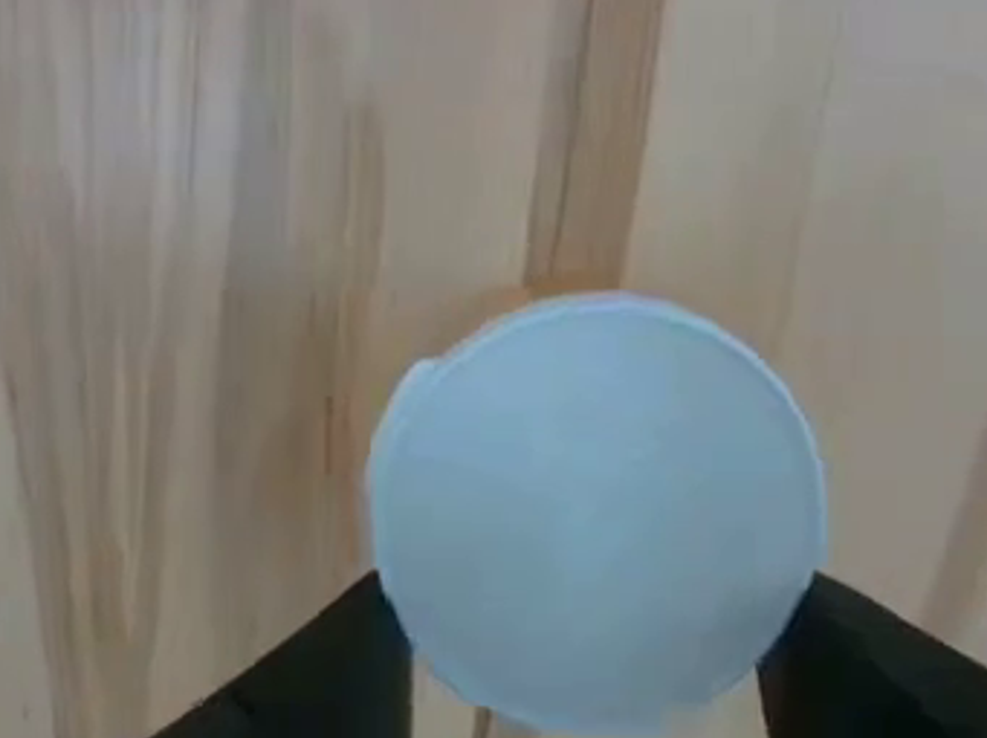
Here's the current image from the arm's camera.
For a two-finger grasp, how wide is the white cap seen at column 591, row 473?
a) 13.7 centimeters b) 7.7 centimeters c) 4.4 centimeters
c) 4.4 centimeters
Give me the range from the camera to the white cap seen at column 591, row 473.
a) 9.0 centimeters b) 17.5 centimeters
a) 9.0 centimeters
